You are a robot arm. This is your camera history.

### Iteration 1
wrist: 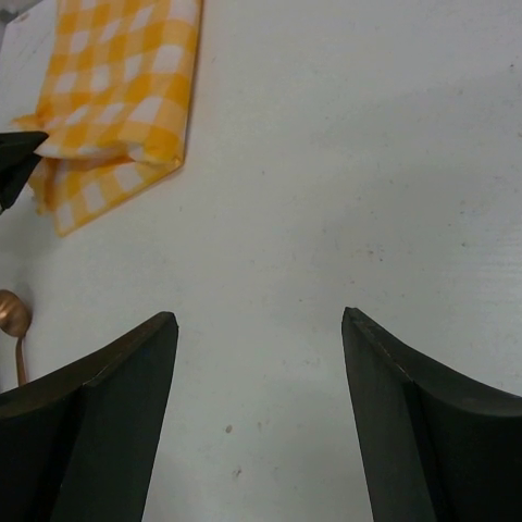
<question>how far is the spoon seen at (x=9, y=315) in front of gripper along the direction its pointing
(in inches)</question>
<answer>roughly 6.2 inches</answer>
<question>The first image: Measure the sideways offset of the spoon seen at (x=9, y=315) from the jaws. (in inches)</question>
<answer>left by 10.3 inches</answer>

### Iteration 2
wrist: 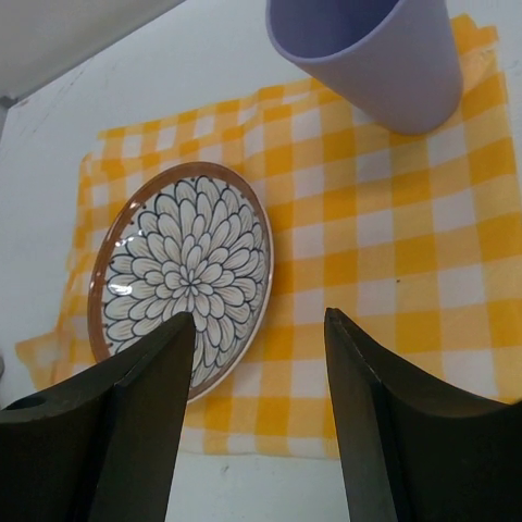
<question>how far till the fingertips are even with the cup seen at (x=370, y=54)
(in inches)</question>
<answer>roughly 4.8 inches</answer>
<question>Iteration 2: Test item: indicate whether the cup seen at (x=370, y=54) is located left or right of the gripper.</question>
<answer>right</answer>
